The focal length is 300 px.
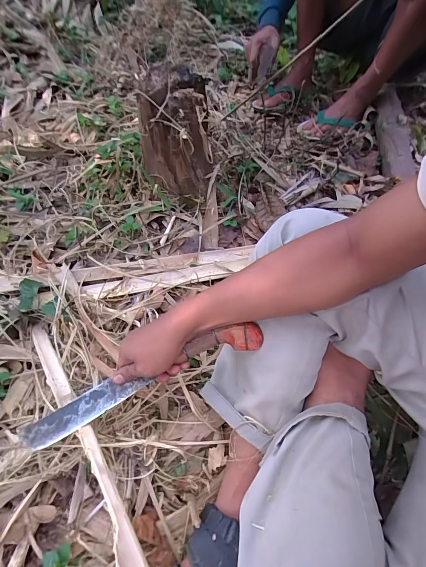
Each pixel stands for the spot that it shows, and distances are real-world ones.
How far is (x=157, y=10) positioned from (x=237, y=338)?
1.070m

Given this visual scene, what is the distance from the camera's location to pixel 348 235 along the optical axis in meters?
0.314

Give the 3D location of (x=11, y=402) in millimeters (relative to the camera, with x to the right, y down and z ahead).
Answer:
(-334, 197, 493)

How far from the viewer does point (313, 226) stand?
1.272 ft

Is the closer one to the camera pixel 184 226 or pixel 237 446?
pixel 237 446

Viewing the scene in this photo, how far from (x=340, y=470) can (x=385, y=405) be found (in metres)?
0.213

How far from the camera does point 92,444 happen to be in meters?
0.370

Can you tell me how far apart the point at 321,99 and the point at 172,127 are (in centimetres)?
63.6

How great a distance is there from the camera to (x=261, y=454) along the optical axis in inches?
15.34

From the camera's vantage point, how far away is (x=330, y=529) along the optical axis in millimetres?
279

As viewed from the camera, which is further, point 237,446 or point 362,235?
point 237,446

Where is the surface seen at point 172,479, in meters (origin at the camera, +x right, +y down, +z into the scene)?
(-0.058, 0.285, 0.432)

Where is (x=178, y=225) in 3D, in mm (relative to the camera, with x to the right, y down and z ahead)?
(-77, -131, 671)

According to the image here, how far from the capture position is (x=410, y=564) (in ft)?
0.865

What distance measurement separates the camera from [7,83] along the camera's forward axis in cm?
103.5

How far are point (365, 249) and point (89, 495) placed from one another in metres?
0.497

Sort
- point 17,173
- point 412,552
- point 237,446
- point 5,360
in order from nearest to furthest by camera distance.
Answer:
1. point 412,552
2. point 237,446
3. point 5,360
4. point 17,173

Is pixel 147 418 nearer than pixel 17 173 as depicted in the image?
Yes

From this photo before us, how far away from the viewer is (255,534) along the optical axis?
31.0cm

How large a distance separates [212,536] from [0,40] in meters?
1.644

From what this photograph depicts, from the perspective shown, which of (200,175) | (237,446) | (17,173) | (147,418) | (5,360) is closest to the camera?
(237,446)

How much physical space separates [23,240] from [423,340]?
800 mm

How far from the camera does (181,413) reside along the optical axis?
19.23 inches
